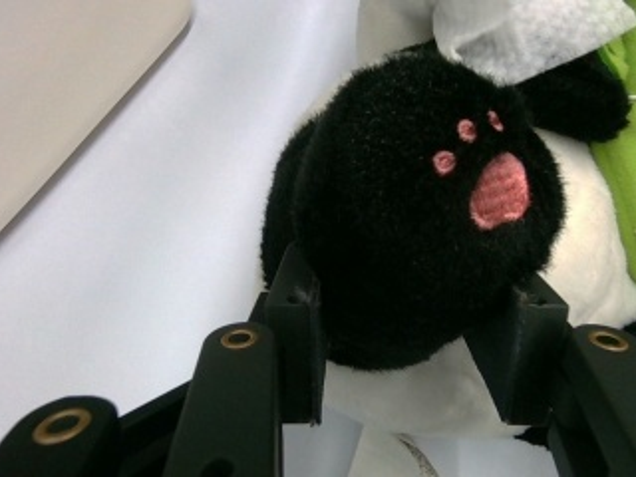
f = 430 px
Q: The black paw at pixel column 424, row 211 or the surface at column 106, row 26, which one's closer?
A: It looks like the black paw at pixel column 424, row 211 is nearer.
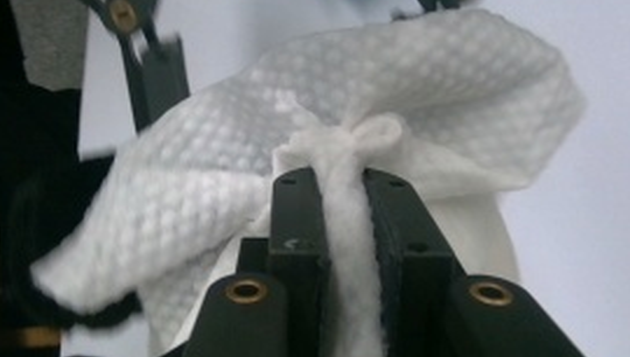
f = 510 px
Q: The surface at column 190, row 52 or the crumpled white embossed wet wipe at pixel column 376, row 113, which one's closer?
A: It looks like the crumpled white embossed wet wipe at pixel column 376, row 113 is nearer.
